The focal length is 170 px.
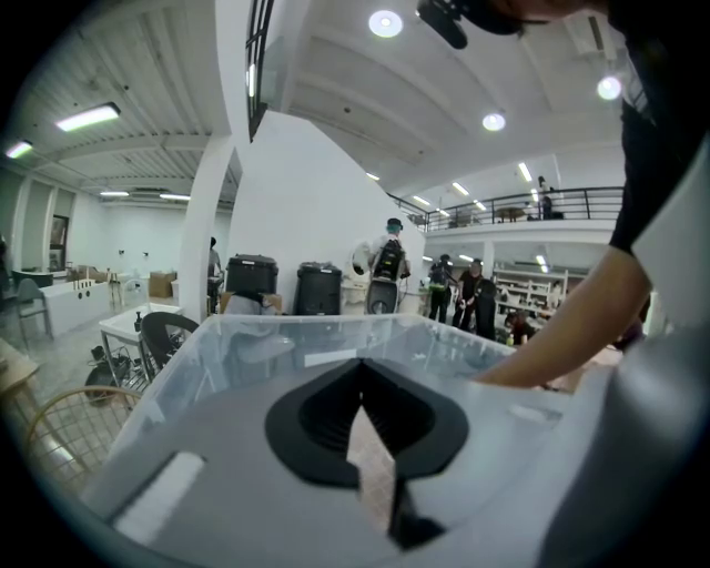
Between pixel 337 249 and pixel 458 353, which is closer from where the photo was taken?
pixel 458 353

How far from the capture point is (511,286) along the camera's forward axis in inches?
143.50

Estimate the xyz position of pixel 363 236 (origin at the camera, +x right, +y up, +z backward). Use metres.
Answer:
(0.141, 0.762, -3.101)

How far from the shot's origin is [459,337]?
1.350 feet

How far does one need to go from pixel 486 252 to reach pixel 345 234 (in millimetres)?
4038

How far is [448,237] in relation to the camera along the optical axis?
532.6 cm

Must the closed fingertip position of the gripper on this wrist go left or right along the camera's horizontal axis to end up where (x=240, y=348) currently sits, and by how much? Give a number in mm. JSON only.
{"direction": "left", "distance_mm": 277}

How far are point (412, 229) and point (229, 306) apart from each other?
3784 mm

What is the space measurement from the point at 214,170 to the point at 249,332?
187.1 centimetres

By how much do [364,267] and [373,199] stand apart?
1.39m

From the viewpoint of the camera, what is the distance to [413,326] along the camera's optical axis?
560mm

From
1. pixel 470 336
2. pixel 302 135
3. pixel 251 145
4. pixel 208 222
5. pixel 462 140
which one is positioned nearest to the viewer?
pixel 470 336

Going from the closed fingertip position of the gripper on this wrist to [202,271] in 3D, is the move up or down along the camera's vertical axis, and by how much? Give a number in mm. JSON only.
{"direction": "up", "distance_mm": 111}

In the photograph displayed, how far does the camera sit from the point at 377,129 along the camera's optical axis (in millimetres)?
4711

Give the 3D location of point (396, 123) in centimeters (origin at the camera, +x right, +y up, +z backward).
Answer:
(136.3, 514.0, -433.8)

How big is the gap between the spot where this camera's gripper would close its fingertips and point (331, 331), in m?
0.35

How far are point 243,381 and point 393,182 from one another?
9345mm

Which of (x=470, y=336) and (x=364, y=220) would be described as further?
(x=364, y=220)

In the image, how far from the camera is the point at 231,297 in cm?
108.8

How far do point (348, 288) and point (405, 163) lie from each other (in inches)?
258.78

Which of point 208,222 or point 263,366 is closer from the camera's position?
point 263,366

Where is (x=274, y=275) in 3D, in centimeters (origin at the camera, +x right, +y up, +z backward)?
(-95.8, 1.7, -185.8)

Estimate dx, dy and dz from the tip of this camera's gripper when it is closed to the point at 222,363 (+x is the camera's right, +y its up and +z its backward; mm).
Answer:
(-305, -140, -180)

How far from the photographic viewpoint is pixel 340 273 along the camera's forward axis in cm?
215.4

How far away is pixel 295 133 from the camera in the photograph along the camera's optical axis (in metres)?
2.24

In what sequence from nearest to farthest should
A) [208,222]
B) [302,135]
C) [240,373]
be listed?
[240,373] → [208,222] → [302,135]

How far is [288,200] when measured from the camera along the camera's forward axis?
2367 mm
